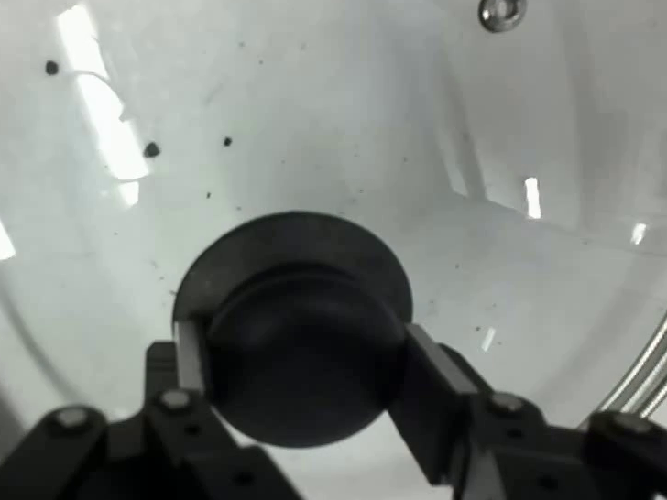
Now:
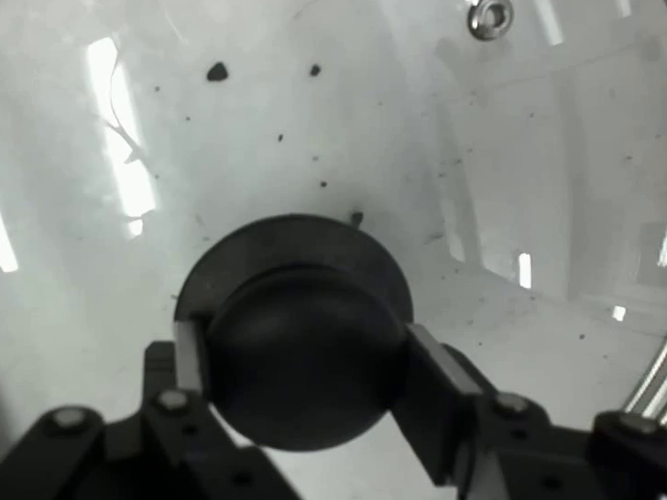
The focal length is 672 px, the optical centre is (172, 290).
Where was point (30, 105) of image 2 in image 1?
[8, 185]
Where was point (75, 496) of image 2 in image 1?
on the gripper
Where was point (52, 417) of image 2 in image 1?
on the gripper
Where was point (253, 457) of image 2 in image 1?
on the gripper
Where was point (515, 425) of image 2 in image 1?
on the gripper
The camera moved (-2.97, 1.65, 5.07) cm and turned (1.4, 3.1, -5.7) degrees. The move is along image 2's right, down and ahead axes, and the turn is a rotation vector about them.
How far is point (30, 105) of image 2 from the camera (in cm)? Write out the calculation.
Match in image 1: (8, 185)
Lens distortion: small
With the camera's turn undone = (8, 185) rotated by (-1.4, -3.1, 5.7) degrees = (-20, 183)
Shift in y = 183 - 105 = 78 px
Pixels from centre = 183 - 290 = -107 px
Depth = (focal length · move down - pixels from centre · move ahead) / shift = (672 · 1.65 - (-107) · 5.07) / 78 = (1108.8 - (-542.49)) / 78 = 1651.29 / 78 = 21.2 cm
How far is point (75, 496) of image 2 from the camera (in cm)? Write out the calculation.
Match in image 1: it moves with the camera, so can't triangulate
Depth ≈ 10.6 cm
